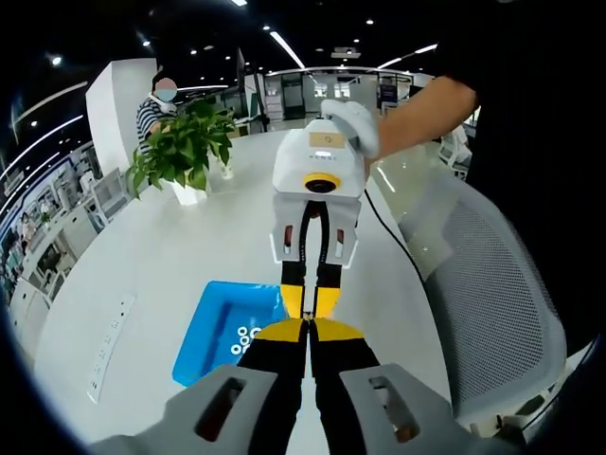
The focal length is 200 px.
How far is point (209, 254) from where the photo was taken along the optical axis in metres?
0.402

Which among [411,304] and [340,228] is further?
[411,304]

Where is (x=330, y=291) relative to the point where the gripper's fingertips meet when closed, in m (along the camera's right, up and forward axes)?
(0.018, 0.001, 0.059)

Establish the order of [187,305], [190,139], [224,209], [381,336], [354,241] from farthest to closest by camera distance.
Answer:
[224,209]
[190,139]
[187,305]
[381,336]
[354,241]

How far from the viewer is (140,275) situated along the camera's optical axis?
1.163 feet

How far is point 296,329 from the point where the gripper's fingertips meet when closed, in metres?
0.023

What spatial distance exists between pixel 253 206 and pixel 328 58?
5.944m

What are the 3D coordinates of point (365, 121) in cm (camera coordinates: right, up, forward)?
(4.4, 8.0, 13.1)

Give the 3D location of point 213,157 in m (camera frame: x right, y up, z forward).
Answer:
(-0.574, 0.432, 1.084)

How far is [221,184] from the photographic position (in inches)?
28.23

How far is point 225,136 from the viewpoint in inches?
20.50

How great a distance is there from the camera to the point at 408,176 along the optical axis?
8.394 feet

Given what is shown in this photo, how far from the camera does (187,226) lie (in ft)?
1.656

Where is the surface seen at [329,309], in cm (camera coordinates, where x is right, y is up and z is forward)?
(2.1, -7.5, 17.3)

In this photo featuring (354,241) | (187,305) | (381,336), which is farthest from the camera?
(187,305)

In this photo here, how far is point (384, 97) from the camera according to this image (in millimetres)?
4694

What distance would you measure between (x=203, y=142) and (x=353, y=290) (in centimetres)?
54.7

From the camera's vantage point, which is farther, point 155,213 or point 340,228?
point 155,213

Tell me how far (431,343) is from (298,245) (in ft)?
0.779

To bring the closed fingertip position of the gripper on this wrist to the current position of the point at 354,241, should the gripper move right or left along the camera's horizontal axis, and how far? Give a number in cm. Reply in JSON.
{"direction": "right", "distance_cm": 4.1}

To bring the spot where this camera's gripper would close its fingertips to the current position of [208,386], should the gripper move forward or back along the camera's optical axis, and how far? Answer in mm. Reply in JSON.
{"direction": "back", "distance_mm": 72}

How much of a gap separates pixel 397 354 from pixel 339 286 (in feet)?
0.497

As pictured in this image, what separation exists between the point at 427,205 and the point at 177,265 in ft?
1.854

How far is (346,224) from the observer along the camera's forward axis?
186 millimetres

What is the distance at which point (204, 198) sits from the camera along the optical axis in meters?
0.634

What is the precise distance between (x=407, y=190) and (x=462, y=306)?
235.1 centimetres

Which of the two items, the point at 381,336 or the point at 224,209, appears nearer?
the point at 381,336
